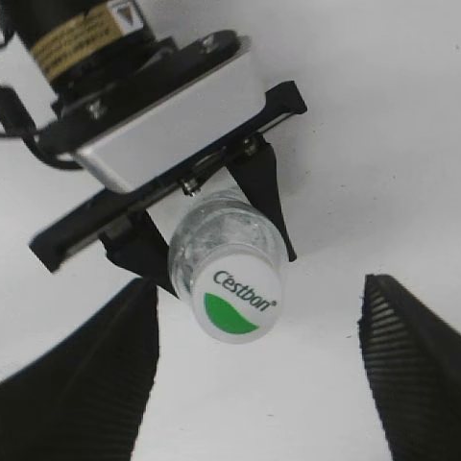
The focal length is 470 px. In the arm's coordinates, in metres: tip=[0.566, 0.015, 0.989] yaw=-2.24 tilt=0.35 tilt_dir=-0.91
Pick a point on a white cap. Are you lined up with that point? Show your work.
White cap: at (237, 290)
Where the gripper would land: (252, 280)
Error right in the picture ≈ -0.005 m
Error up in the picture ≈ -0.003 m
Picture right, in the arm's axes = (cos(yaw), sin(yaw)) = (cos(-2.24), sin(-2.24)) = (-0.620, -0.784)
Picture up, in the arm's axes = (-sin(yaw), cos(yaw)) = (0.784, -0.620)
Move = error right * picture right + error up * picture up = -0.005 * (-0.620, -0.784) + (-0.003) * (0.784, -0.620) = (0.001, 0.006) m
Goal = tip + move = (0.566, 0.015) + (0.001, 0.006) = (0.567, 0.021) m
Length of the move = sqrt(0.001^2 + 0.006^2) = 0.006 m
Lined up (within 0.02 m)? 0.006 < 0.02, so yes
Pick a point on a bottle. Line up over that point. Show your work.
Bottle: at (226, 261)
Where the gripper would land: (252, 280)
Error right in the picture ≈ -0.008 m
Error up in the picture ≈ 0.007 m
Picture right, in the arm's axes = (cos(yaw), sin(yaw)) = (cos(-2.24), sin(-2.24)) = (-0.620, -0.784)
Picture up, in the arm's axes = (-sin(yaw), cos(yaw)) = (0.784, -0.620)
Move = error right * picture right + error up * picture up = -0.008 * (-0.620, -0.784) + 0.007 * (0.784, -0.620) = (0.010, 0.002) m
Goal = tip + move = (0.566, 0.015) + (0.010, 0.002) = (0.576, 0.017) m
Length of the move = sqrt(0.010^2 + 0.002^2) = 0.010 m
Lined up before the move (within 0.02 m)? 0.010 < 0.02, so yes
